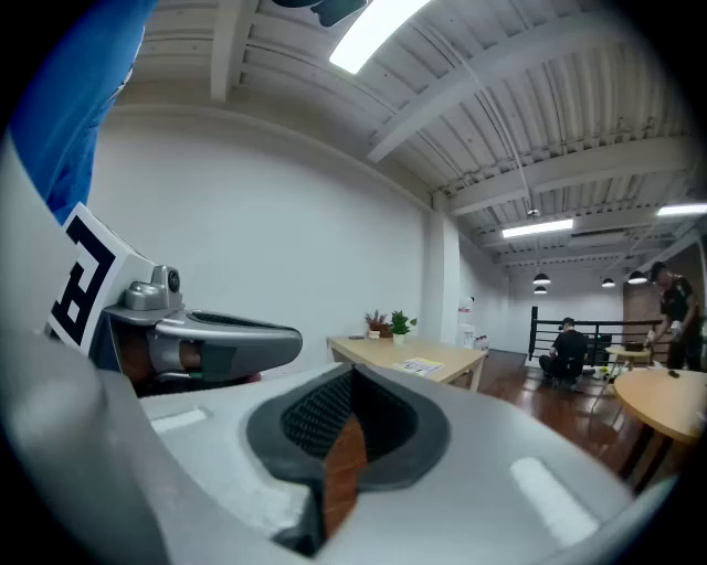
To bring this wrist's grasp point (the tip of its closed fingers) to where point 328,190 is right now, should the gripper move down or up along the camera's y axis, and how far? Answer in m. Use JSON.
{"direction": "up", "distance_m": 0.954}

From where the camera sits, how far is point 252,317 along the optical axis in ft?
3.675

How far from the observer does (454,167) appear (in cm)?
184.6

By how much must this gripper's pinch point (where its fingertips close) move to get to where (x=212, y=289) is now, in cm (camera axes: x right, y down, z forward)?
(-102.0, 0.9, 86.4)

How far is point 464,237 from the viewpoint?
10.108 ft

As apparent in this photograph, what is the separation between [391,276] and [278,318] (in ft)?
4.236

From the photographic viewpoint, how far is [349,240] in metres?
1.627

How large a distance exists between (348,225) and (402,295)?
1.066m

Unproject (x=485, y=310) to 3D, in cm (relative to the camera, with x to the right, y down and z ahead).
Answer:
(352.4, 80.8, 382.0)

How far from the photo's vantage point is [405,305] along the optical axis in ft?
6.729

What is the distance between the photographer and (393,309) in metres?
1.926

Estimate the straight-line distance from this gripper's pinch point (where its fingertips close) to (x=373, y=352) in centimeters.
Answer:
107.1

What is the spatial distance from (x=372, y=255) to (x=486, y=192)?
197.7 cm

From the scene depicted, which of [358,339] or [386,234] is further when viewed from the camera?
[386,234]

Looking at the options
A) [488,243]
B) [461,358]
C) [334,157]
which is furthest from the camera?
[488,243]

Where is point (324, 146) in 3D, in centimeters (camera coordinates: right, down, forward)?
(-32.4, -137.2, 139.7)

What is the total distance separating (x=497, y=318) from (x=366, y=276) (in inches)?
210.37

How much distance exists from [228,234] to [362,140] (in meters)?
1.795

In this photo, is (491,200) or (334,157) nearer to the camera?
(334,157)

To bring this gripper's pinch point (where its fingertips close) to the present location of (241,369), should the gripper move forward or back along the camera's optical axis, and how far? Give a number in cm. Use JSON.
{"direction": "back", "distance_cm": 2.1}

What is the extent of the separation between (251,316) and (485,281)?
518.6 centimetres

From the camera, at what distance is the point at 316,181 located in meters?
1.445

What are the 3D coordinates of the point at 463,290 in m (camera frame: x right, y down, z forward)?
(2.230, 0.203, 3.101)

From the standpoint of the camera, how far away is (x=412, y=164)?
1995 mm

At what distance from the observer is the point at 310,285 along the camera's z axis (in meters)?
1.393

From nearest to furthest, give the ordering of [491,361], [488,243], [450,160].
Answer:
[450,160] < [491,361] < [488,243]
